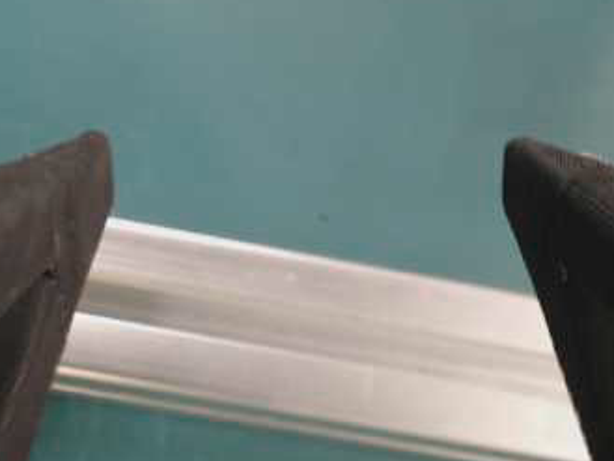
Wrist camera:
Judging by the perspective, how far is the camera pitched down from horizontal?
72°
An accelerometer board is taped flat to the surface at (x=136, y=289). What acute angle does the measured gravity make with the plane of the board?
67°
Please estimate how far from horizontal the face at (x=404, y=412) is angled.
0°
